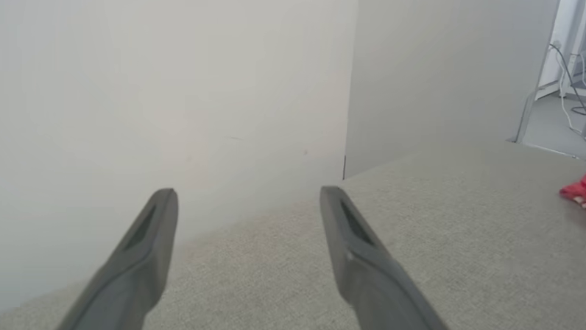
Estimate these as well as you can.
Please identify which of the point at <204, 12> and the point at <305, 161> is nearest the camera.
The point at <204, 12>
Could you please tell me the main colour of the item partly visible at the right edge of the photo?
The item at the right edge is mainly red.
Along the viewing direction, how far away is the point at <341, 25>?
609 mm
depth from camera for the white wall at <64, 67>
369 mm
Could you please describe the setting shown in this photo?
It shows a mostly bare, speckled surface beside plain, pale walls.
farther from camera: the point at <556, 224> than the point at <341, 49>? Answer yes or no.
No
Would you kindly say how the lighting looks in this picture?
The lighting is soft and even, with no harsh shadows.
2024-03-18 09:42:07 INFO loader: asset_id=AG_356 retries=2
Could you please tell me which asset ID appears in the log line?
AG_356
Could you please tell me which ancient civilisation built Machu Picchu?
The Inca
